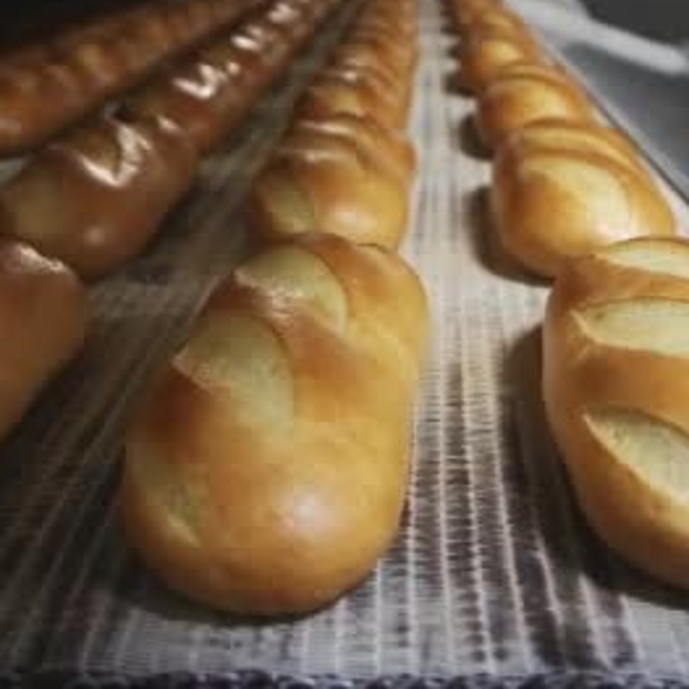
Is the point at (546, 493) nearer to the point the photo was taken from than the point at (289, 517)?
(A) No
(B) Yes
A
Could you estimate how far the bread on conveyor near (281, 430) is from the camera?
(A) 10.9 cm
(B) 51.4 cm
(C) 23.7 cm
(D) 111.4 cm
B
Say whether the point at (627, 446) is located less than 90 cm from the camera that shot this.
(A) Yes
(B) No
A
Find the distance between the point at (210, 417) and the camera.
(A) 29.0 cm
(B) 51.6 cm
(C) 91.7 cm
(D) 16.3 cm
B
